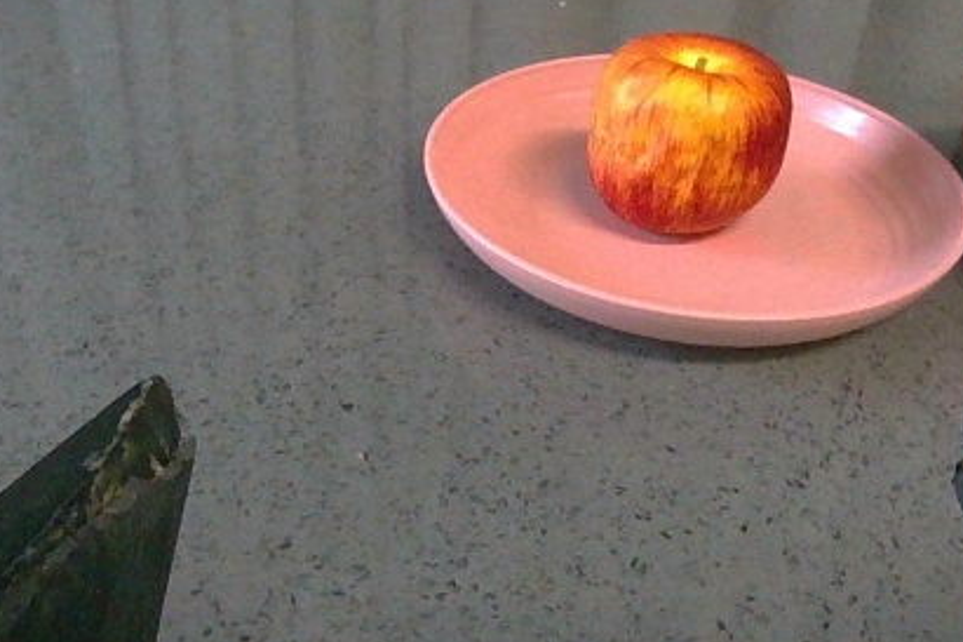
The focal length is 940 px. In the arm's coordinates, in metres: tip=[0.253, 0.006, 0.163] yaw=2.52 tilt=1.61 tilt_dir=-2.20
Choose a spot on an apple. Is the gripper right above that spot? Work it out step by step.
Apple: at (689, 132)
Where the gripper would land: below the image
Error right in the image ≈ 0.066 m
Error up in the image ≈ 0.197 m
Image right, in the arm's axes = (cos(yaw), sin(yaw)) = (cos(2.52), sin(2.52)) = (-0.813, 0.582)
Image up, in the arm's axes = (-sin(yaw), cos(yaw)) = (-0.582, -0.813)
Move = error right × image right + error up × image up = 0.066 × (-0.813, 0.582) + 0.197 × (-0.582, -0.813) = (-0.168, -0.122) m
Target = tip + move = (0.253, 0.006) + (-0.168, -0.122) = (0.085, -0.116) m
Distance to move = √((-0.168)² + (-0.122)²) = 0.208 m
Lined up (within 0.02 m)? 0.208 ≥ 0.02, so no
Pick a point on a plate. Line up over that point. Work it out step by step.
Plate: at (860, 224)
Where the gripper would land: below the image
Error right in the image ≈ 0.141 m
Error up in the image ≈ 0.220 m
Image right, in the arm's axes = (cos(yaw), sin(yaw)) = (cos(2.52), sin(2.52)) = (-0.813, 0.582)
Image up, in the arm's axes = (-sin(yaw), cos(yaw)) = (-0.582, -0.813)
Move = error right × image right + error up × image up = 0.141 × (-0.813, 0.582) + 0.220 × (-0.582, -0.813) = (-0.243, -0.097) m
Target = tip + move = (0.253, 0.006) + (-0.243, -0.097) = (0.010, -0.091) m
Distance to move = √((-0.243)² + (-0.097)²) = 0.262 m
Already lined up (within 0.02 m)? 0.262 ≥ 0.02, so no
